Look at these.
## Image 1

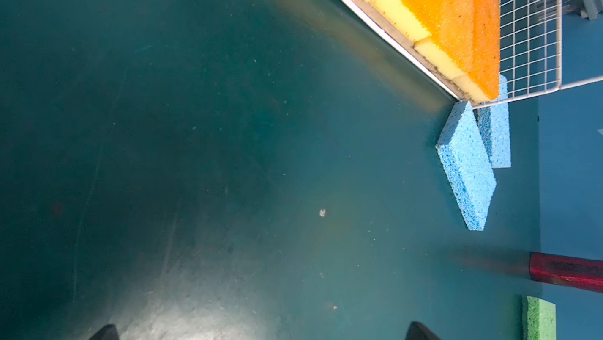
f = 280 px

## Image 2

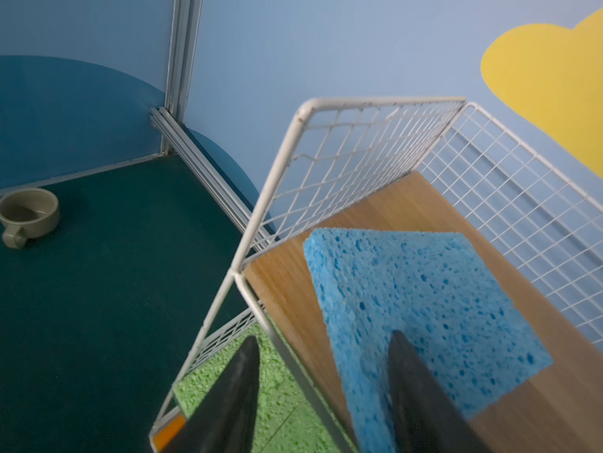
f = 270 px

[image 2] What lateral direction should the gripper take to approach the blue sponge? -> right
